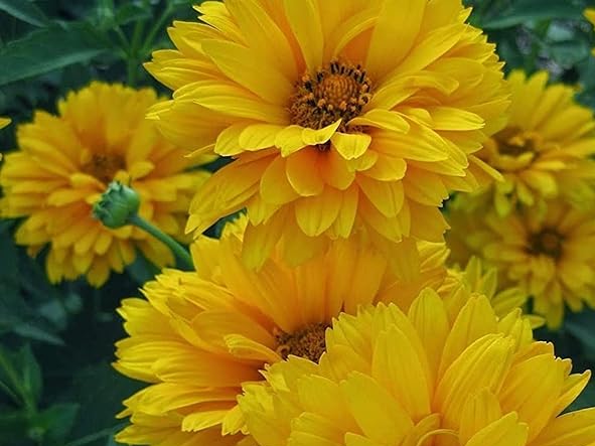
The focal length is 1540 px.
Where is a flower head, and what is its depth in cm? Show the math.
Pixel: (236, 338)
Edges: (118, 435), (441, 245)
Size in pixels = √((441 − 118)² + (435 − 245)²) = 375 px
Physical size ≈ 7.3 cm
Depth = focal length × physical size / size in pixels = 1540 × 7.3 / 375 = 30.0 cm
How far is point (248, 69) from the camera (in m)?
0.29
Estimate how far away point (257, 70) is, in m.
0.29
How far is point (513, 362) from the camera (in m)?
0.28
